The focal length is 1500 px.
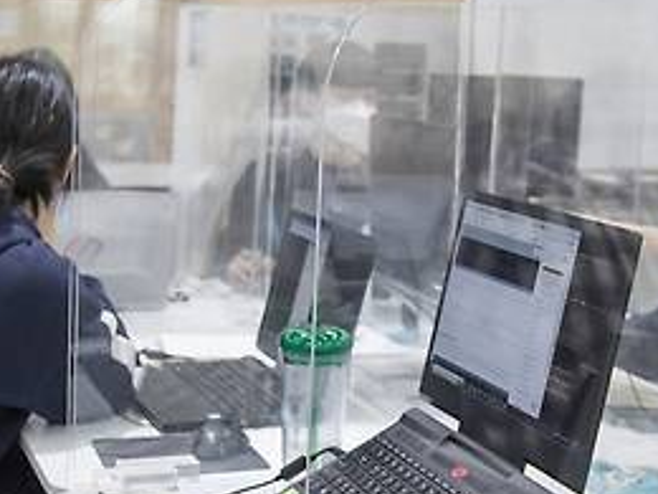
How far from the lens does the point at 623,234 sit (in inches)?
60.5

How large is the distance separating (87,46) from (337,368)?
56.8 inches

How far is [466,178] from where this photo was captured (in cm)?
284

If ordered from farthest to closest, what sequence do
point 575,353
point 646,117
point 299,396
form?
point 646,117, point 299,396, point 575,353

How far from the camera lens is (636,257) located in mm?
1512

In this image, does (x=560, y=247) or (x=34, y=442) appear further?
(x=34, y=442)

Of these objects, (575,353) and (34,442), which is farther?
(34,442)

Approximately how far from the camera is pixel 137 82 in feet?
10.4

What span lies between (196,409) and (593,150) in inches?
64.7

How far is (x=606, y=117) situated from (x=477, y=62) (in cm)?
72

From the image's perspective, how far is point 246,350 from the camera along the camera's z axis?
8.41 feet

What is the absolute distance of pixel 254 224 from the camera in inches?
122

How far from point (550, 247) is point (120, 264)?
124cm

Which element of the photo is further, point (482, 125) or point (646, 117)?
point (646, 117)

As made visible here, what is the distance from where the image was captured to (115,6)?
3.09 m

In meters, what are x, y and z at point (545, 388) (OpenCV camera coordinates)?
(0.23, 0.15, 1.58)

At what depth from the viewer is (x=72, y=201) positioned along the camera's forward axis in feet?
8.33

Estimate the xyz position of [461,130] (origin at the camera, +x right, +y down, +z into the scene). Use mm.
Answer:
(249, -217, 2809)

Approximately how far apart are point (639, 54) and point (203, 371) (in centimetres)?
136

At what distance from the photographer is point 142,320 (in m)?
2.67

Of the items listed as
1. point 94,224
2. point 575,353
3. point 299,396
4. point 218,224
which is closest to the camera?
point 575,353

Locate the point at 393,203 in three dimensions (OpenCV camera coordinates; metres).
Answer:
(0.11, -0.07, 2.59)

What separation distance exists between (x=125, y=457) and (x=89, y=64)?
1227mm
